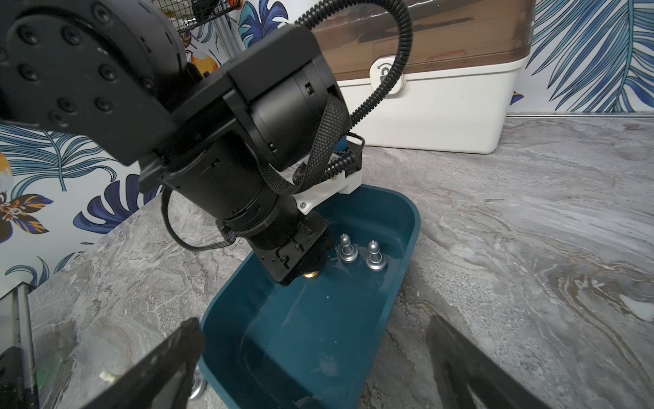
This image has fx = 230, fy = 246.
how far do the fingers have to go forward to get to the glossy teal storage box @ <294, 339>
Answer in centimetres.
roughly 9.8 centimetres
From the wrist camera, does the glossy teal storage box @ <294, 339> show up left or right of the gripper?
left
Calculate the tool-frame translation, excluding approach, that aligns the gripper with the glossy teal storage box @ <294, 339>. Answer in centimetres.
left: 2.7 centimetres and down: 15.3 centimetres
